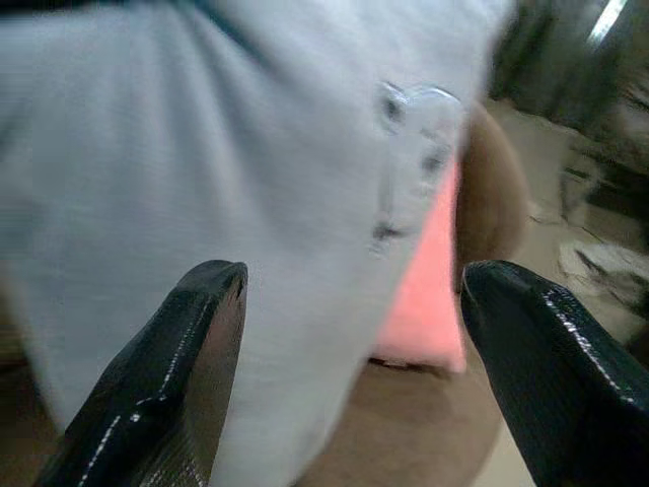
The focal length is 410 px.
What is the depth value of the surface at (452, 336)?
A. 33.7 centimeters
B. 14.4 centimeters
C. 22.0 centimeters
D. 51.6 centimeters
D
distance from camera to the surface at (492, 264)?
A. 46.1 centimeters
B. 21.3 centimeters
C. 99.6 centimeters
D. 9.9 centimeters
D
I'm checking: the surface at (162, 370) further than 3 centimeters from the camera?
A. No
B. Yes
B
What's the 3D distance the surface at (496, 280) to the surface at (466, 275)?
1.6 centimeters.
Determine the distance from the surface at (549, 454) to the surface at (162, 370).
A. 20.5 centimeters
B. 11.6 centimeters
C. 6.6 centimeters
C
i need the depth for the surface at (496, 280)
A. 14.8 centimeters
B. 9.0 centimeters
B
Can you tell how far the surface at (466, 275) is from the camera?
A. 10.6 centimeters
B. 4.9 centimeters
A
